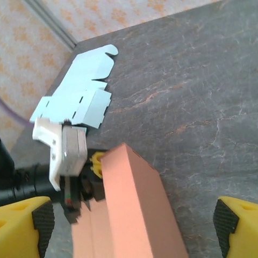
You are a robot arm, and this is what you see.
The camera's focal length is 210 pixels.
[request] Please identify which of point (177, 247) and point (73, 13) is nearest the camera.
[reply] Point (177, 247)
[request] Which is nearer to the camera, would you say: point (207, 25) or point (158, 197)?
[reply] Point (158, 197)
[request] By what amount is the blue sheet at (79, 91) deeper than point (75, 137), in cm?
[reply] About 32.1cm
[request] If you measured from the camera, would point (99, 177) or point (257, 81) be closer?
[reply] Point (99, 177)
[request] Work out how far point (75, 137) is from the blue sheet at (79, 91). Give it in cm.
[reply] About 34.6cm
[request] Let me check the distance from point (158, 197) to point (207, 25). Give it in cm.
[reply] About 38.7cm
